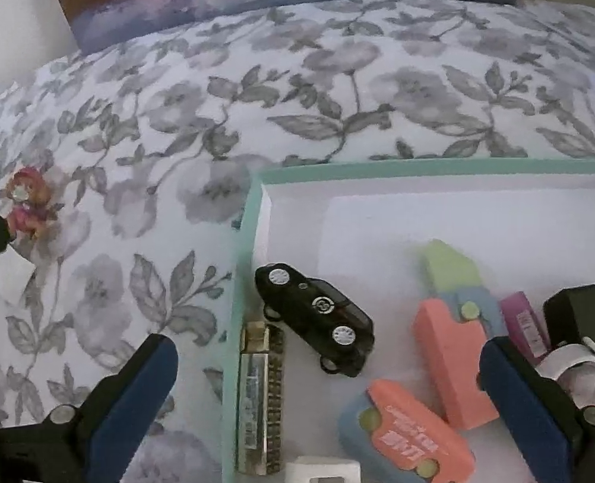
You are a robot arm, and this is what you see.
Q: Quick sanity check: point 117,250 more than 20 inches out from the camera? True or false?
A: false
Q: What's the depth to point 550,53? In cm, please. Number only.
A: 26.7
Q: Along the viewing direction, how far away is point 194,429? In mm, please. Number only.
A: 188
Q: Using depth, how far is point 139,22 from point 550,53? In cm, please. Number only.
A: 49.4
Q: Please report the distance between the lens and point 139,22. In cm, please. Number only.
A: 38.8
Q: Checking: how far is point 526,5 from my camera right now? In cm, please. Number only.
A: 31.2
